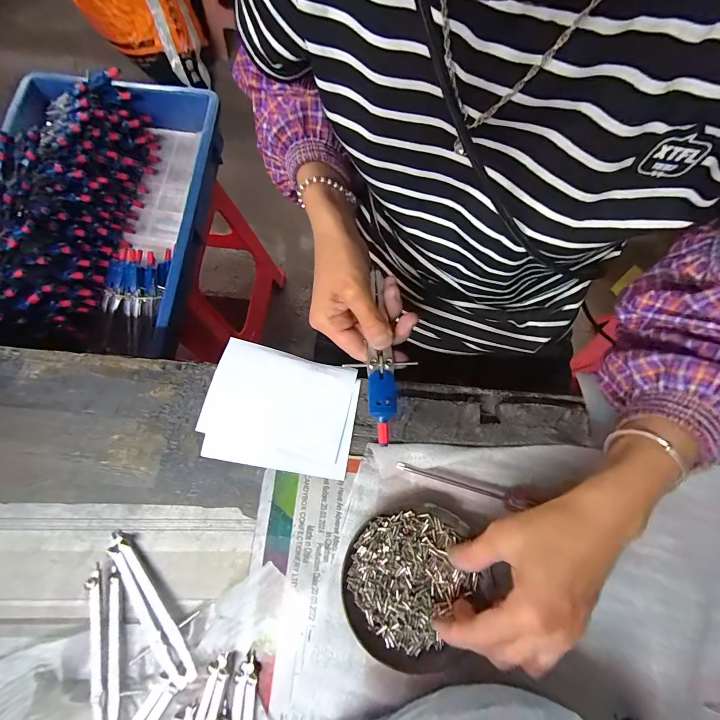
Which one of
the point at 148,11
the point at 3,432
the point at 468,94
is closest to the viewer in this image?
the point at 468,94

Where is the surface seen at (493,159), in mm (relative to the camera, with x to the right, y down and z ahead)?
(86, -129, 227)

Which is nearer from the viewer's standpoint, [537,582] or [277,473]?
[537,582]

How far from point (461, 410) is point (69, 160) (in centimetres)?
57.1

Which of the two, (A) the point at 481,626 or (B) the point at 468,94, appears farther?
(A) the point at 481,626

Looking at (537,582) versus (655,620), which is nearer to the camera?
(537,582)

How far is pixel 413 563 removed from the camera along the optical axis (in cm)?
28.9

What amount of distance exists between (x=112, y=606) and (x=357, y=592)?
0.635ft

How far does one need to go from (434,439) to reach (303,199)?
0.24 meters

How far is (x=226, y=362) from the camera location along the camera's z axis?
339 millimetres

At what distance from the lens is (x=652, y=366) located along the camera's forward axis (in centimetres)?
27.3

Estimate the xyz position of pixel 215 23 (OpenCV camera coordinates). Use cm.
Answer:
(-45.4, -105.8, 111.2)

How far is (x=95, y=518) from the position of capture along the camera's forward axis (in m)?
0.30

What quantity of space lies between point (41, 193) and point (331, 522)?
52.3 cm

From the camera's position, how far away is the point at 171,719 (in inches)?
10.30

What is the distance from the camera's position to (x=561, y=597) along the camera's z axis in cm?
21.2

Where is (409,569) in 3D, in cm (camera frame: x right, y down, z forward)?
(4.0, 17.1, 28.9)

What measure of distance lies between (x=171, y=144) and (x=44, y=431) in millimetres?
489

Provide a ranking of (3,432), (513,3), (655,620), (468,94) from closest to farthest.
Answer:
(513,3), (468,94), (655,620), (3,432)

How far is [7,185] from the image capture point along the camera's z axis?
408 millimetres

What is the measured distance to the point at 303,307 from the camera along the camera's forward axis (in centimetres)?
102.1

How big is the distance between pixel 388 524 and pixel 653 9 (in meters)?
0.33

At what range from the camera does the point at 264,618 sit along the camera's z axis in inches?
11.18
